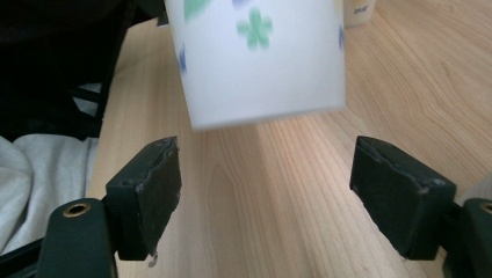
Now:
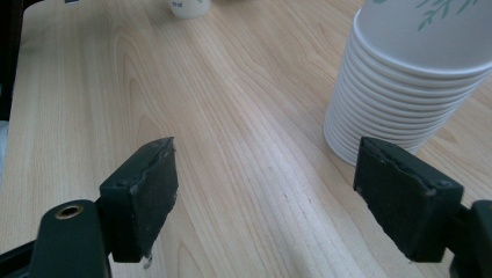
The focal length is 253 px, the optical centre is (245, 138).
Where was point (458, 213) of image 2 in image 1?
on the gripper
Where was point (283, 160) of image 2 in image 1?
[386, 264]
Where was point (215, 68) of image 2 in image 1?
[301, 115]
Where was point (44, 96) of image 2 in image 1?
[127, 128]
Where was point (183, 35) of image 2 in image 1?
hidden
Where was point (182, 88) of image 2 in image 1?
[262, 136]
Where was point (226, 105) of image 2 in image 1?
[313, 168]
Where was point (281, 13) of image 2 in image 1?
[387, 45]
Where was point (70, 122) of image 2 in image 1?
hidden
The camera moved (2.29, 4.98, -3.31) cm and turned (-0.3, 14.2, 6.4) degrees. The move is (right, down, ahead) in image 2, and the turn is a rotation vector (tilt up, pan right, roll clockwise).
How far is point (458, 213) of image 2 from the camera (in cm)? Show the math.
Match in image 1: it moves with the camera, so can't triangulate
Depth by eye: about 6.4 cm
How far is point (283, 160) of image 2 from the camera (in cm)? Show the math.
Match in image 1: (386, 264)
Lens distortion: small
Without the rotation = (386, 264) rotated by (0.3, -14.2, -6.4) degrees = (324, 238)
Disparity in y = 238 - 160 = 78 px
Pixels from centre = 238 - 138 = 100 px
Depth = (focal length * move down - pixels from centre * move ahead) / disparity = (253 * 4.98 - 100 * (-3.31)) / 78 = (1259.94 - (-331)) / 78 = 1590.94 / 78 = 20.4 cm
